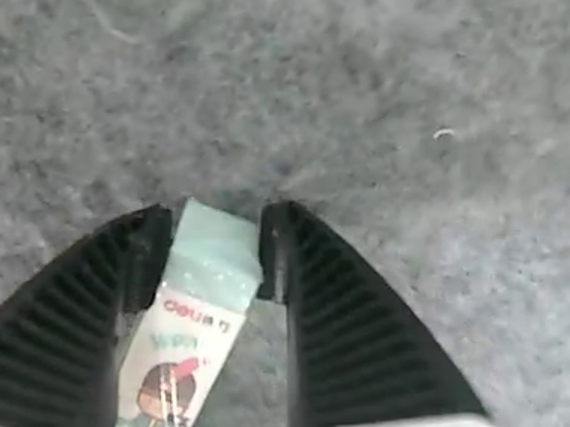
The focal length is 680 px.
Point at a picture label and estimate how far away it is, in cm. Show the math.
Position in the image: (194, 331)
Opposite edges: (127, 349), (209, 388)
Size in the image = √((209 − 127)² + (388 − 349)²) = 91 px
Real size ≈ 1.7 cm
Depth = focal length × real size / size in the image = 680 × 1.7 / 91 = 12.7 cm
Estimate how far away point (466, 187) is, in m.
0.121
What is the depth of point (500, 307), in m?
0.125
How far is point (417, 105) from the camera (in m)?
0.118
